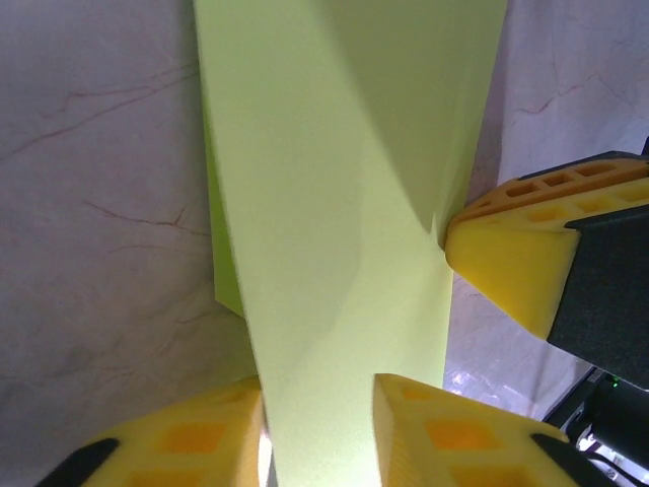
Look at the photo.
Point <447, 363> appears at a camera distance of 17 cm.
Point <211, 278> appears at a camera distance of 9 cm.
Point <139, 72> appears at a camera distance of 7 cm.
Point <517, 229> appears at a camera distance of 11 cm.
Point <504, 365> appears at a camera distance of 22 cm.
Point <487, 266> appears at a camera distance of 12 cm.
